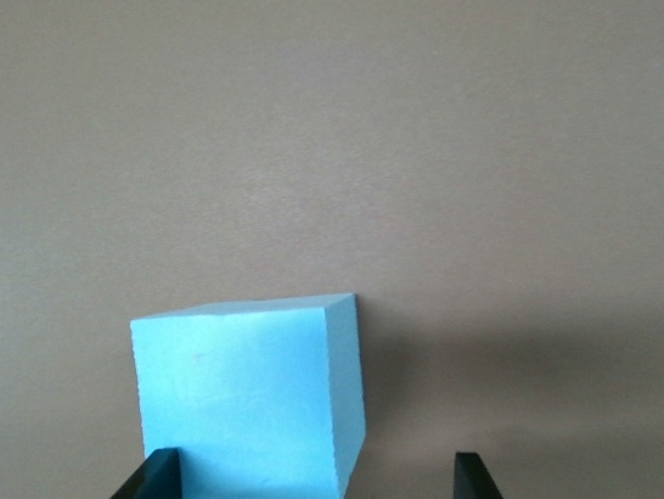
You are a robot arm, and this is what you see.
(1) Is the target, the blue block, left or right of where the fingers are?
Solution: left
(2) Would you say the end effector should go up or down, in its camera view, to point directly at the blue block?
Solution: up
